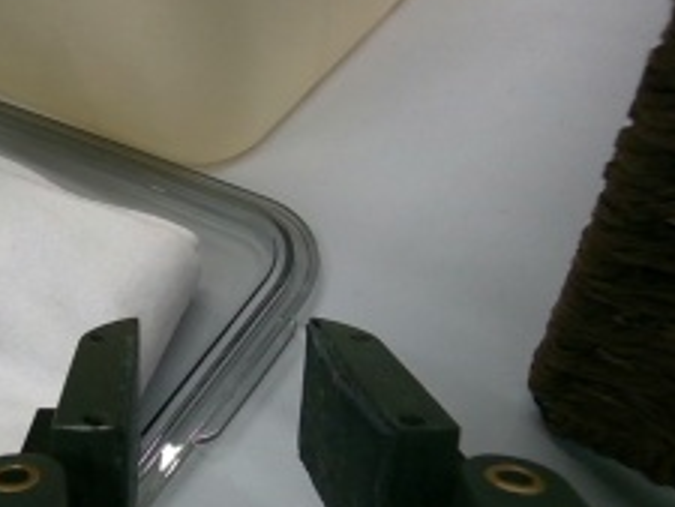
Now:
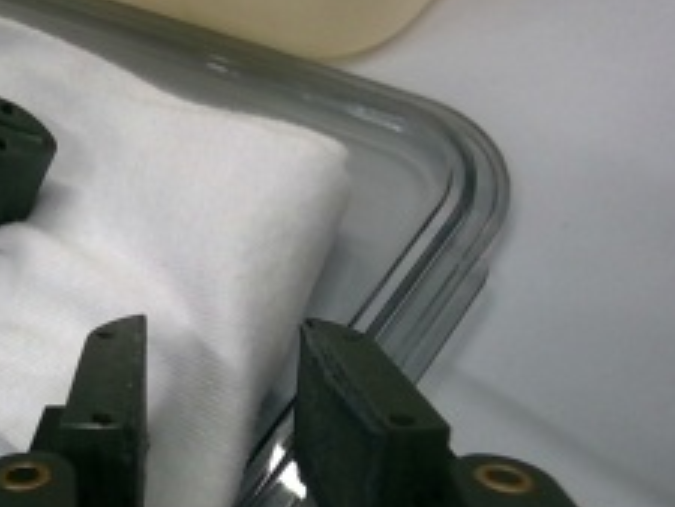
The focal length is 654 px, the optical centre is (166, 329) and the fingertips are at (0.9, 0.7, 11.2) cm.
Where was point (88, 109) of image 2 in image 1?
out of view
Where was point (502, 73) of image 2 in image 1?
[322, 174]
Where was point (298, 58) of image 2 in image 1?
[172, 163]
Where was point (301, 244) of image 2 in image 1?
[161, 301]
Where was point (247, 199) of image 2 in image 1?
[123, 266]
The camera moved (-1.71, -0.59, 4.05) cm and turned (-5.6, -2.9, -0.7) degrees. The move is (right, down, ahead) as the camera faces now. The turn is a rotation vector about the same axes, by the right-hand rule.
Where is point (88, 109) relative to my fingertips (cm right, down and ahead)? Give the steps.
Match in image 1: out of view, so can't triangulate
Depth ≈ 13.5 cm
Right of the camera = (x - centre x) × depth / focal length = (88 - 166) × 13.5 / 654 = -1.6 cm
Down from the camera = (y - centre y) × depth / focal length = (109 - 329) × 13.5 / 654 = -4.5 cm
Offset = (right, down, depth) - fingertips = (-1.6, -4.5, 13.5) - (0.9, 0.7, 11.2) = (-2.5, -5.2, 2.3) cm
Would closing now pinch that exact spot? no
